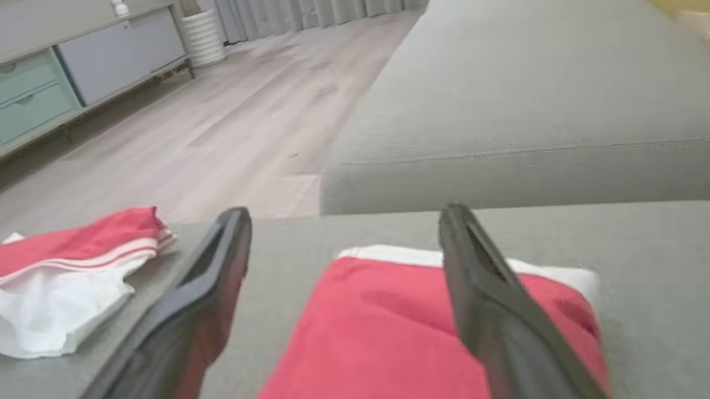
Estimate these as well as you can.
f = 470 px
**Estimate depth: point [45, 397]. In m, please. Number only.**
0.3

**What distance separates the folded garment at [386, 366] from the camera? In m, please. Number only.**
0.2

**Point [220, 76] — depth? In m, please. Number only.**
3.0

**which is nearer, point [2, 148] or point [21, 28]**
point [2, 148]

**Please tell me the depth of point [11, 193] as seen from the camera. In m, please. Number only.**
2.0

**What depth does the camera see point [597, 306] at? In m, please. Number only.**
0.3

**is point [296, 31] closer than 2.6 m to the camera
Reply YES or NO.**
NO

